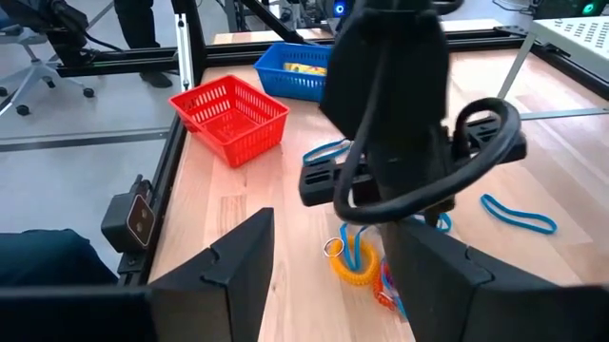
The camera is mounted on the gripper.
vector from the fingertips to the blue clip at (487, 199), camera axes (x right, y down, z forward), in cm? 21.8, 1.8, 27.1
